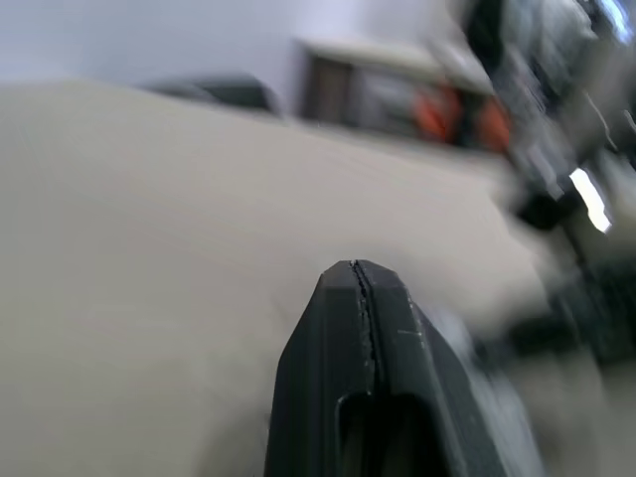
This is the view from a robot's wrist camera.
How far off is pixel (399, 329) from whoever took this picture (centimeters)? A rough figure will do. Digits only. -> 7
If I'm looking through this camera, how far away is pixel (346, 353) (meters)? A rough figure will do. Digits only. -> 0.06
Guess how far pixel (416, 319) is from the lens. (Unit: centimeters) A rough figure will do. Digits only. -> 7
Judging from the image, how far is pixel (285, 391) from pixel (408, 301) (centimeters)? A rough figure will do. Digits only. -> 3
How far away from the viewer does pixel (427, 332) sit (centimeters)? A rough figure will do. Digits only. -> 7
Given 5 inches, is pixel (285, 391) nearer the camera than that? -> Yes.
